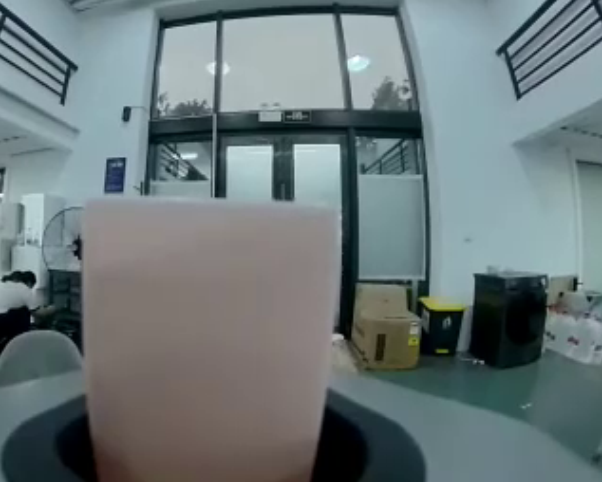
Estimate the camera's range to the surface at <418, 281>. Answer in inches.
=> 128.8
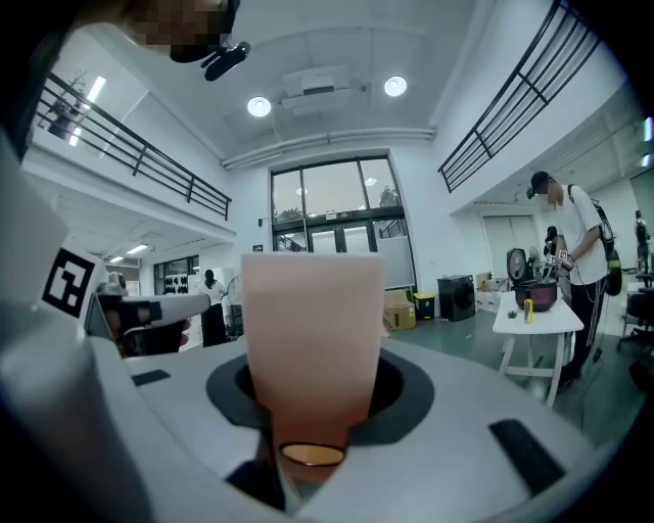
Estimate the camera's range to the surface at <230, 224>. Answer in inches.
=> 139.7
